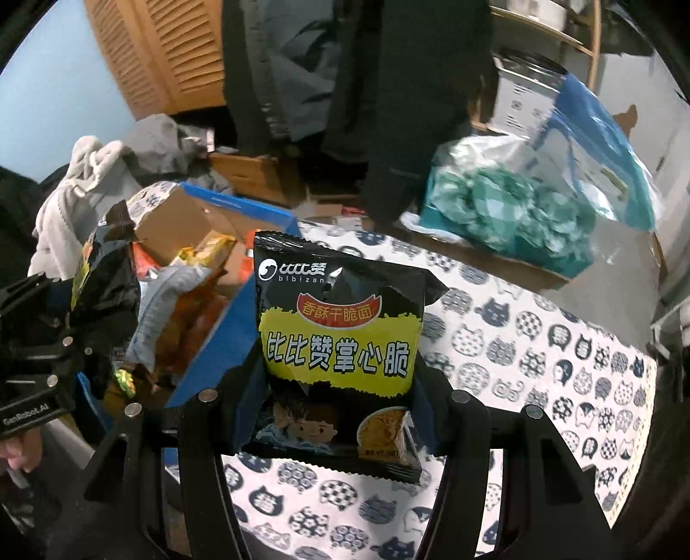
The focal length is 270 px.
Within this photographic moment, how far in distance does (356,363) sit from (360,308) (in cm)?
2.0

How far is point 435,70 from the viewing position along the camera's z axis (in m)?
0.25

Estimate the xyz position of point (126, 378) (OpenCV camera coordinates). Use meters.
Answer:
(-0.279, 0.133, 0.258)

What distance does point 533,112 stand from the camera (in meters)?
0.37

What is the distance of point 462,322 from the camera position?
0.29m

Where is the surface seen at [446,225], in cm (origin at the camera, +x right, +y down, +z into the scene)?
(17.9, -8.6, 39.2)

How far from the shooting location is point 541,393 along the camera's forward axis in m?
0.23

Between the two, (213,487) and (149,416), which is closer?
(213,487)

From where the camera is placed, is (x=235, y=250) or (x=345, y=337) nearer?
(x=345, y=337)

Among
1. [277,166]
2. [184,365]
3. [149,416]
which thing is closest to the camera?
[149,416]

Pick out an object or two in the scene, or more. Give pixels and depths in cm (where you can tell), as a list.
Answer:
- louvred wooden door (173, 56)
- plastic bag (509, 216): 30.6 cm
- box (242, 207): 29.6 cm
- cat-print tablecloth (539, 345): 25.6 cm

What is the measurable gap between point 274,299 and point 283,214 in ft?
0.58

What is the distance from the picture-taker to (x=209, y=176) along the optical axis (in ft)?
2.86

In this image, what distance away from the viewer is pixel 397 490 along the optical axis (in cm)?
21.2

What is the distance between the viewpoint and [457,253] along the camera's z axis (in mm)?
429

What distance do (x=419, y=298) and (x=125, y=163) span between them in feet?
2.35

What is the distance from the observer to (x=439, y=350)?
0.28m

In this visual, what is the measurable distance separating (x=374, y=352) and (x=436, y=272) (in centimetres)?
25.6
